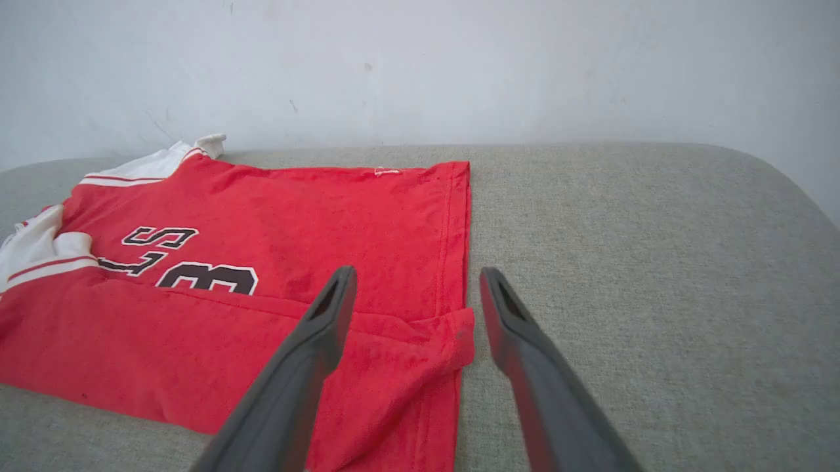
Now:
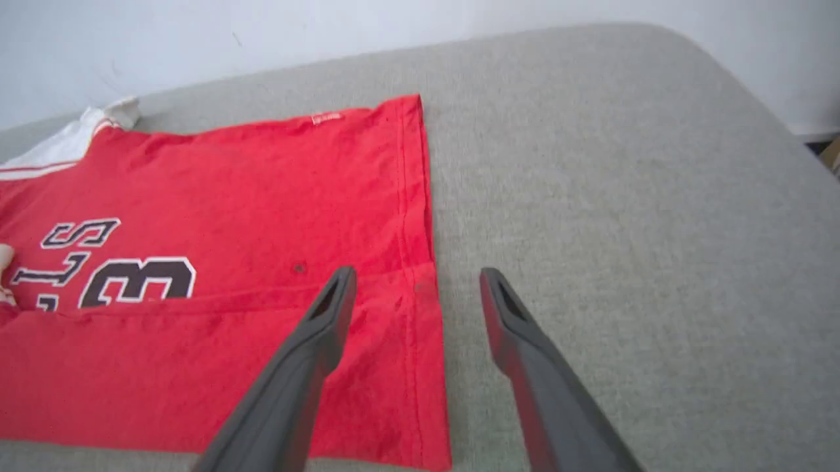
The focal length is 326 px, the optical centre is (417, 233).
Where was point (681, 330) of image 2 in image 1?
out of view
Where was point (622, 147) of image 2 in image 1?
[735, 355]
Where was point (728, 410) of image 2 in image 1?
out of view
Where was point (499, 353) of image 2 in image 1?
on the gripper
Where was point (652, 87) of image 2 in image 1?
[762, 259]
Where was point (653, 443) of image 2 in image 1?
out of view
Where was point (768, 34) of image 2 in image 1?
out of view
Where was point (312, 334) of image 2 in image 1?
on the gripper
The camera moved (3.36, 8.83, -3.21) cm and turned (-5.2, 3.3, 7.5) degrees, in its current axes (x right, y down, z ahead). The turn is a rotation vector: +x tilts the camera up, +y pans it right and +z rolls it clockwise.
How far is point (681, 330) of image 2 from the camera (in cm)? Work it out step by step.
In image 1: out of view, so can't triangulate
Depth by eye ≈ 15.2 cm
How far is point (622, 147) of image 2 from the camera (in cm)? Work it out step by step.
In image 1: (735, 355)
Lens distortion: too large to triangulate
Depth by eye ≈ 22.0 cm
